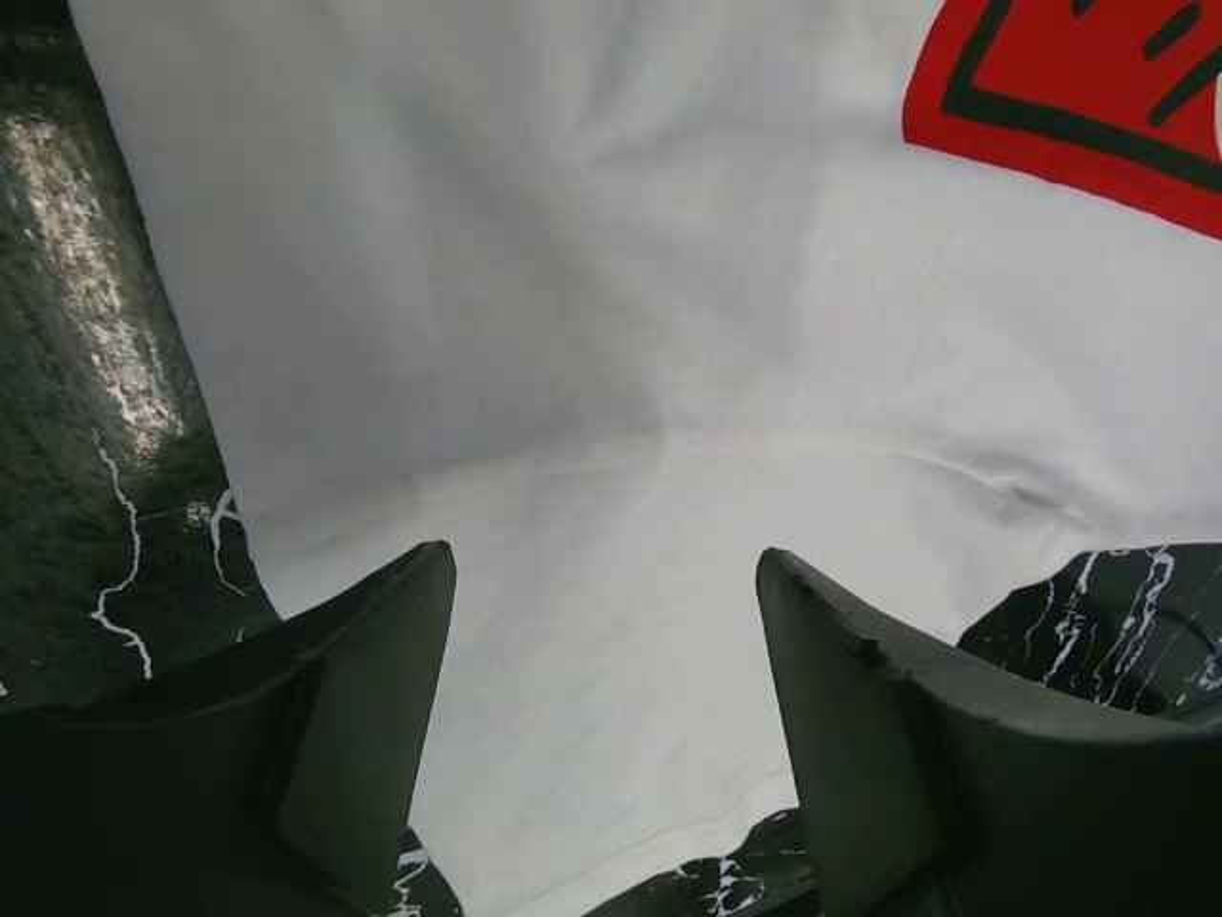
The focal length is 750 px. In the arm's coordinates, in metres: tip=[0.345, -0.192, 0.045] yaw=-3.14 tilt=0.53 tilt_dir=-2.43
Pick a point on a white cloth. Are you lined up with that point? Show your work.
White cloth: pixel (596, 295)
Going straight down, the gripper lands at: (548, 481)
Gap right in the image ≈ 0.011 m
Gap up in the image ≈ 0.044 m
Image right, in the arm's axes = (cos(yaw), sin(yaw)) = (cos(-3.14), sin(-3.14)) = (-1.000, -0.002)
Image up, in the arm's axes = (-sin(yaw), cos(yaw)) = (0.002, -1.000)
Move = gap right × image right + gap up × image up = 0.011 × (-1.000, -0.002) + 0.044 × (0.002, -1.000) = (-0.011, -0.044) m
Goal = tip + move = (0.345, -0.192) + (-0.011, -0.044) = (0.334, -0.236) m
Length of the move = √((-0.011)² + (-0.044)²) = 0.045 m
Lined up (within 0.02 m)? 0.045 ≥ 0.02, so no
